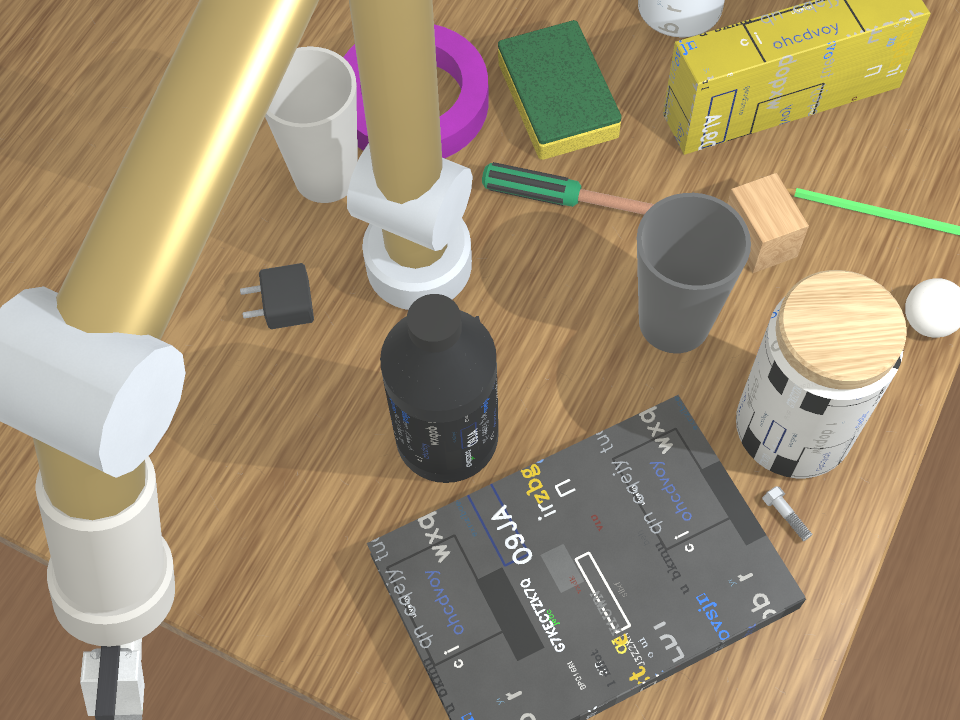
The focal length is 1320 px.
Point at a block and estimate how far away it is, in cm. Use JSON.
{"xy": [769, 221], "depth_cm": 89.3}
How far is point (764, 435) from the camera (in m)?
0.819
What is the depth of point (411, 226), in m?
0.826
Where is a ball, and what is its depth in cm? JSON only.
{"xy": [934, 307], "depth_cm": 86.7}
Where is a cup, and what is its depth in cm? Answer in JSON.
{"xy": [323, 142], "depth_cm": 88.0}
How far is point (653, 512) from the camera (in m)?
0.823
